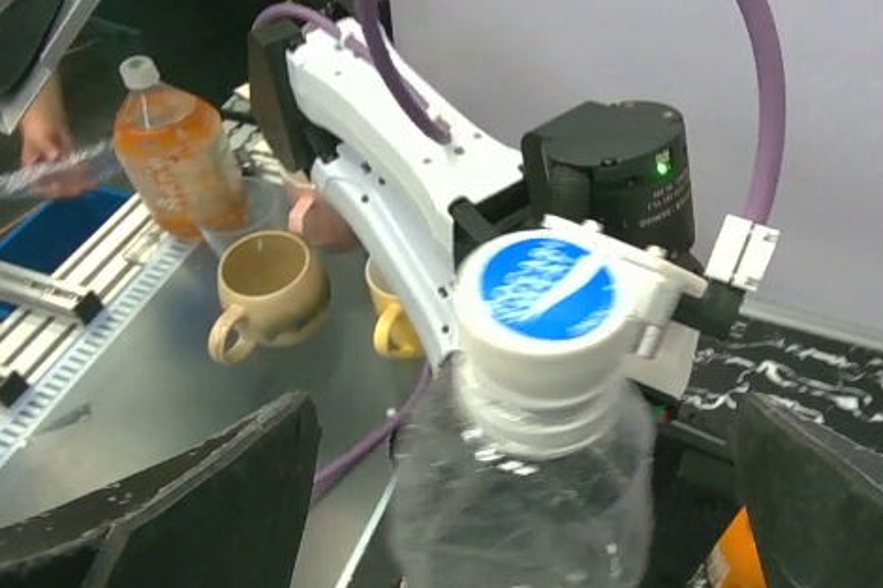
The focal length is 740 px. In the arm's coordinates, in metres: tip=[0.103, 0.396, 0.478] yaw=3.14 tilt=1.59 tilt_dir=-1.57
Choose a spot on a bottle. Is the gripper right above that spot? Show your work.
Bottle: pixel (523, 510)
Where the gripper would land: (519, 406)
Offset right in the picture ≈ 0.001 m
Offset up in the picture ≈ -0.016 m
Picture right, in the arm's axes = (cos(yaw), sin(yaw)) = (cos(3.14), sin(3.14)) = (-1.000, 0.002)
Picture up, in the arm's axes = (-sin(yaw), cos(yaw)) = (-0.002, -1.000)
Move = offset right · picture right + offset up · picture up = 0.001 · (-1.000, 0.002) + (-0.016) · (-0.002, -1.000) = (-0.001, 0.016) m
Target = tip + move = (0.103, 0.396) + (-0.001, 0.016) = (0.102, 0.412) m
Length of the move = √((-0.001)² + 0.016²) = 0.016 m
Lined up (within 0.02 m)? 0.016 < 0.02, so yes
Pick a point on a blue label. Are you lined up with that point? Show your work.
Blue label: pixel (543, 284)
Where the gripper would land: (519, 406)
Offset right in the picture ≈ 0.003 m
Offset up in the picture ≈ -0.002 m
Picture right, in the arm's axes = (cos(yaw), sin(yaw)) = (cos(3.14), sin(3.14)) = (-1.000, 0.002)
Picture up, in the arm's axes = (-sin(yaw), cos(yaw)) = (-0.002, -1.000)
Move = offset right · picture right + offset up · picture up = 0.003 · (-1.000, 0.002) + (-0.002) · (-0.002, -1.000) = (-0.003, 0.002) m
Target = tip + move = (0.103, 0.396) + (-0.003, 0.002) = (0.100, 0.398) m
Length of the move = √((-0.003)² + 0.002²) = 0.004 m
Lined up (within 0.02 m)? 0.004 < 0.02, so yes
